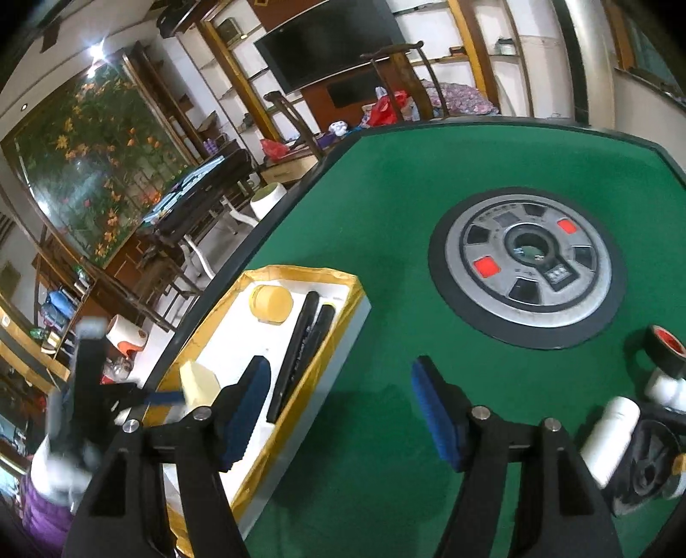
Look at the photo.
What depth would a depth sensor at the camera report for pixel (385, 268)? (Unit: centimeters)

28.6 cm

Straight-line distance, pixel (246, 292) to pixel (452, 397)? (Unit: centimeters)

30.4 cm

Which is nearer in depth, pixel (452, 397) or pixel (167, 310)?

pixel (452, 397)

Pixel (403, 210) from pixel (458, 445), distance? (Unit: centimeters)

32.4 cm

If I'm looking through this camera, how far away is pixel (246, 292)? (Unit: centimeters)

33.6 cm

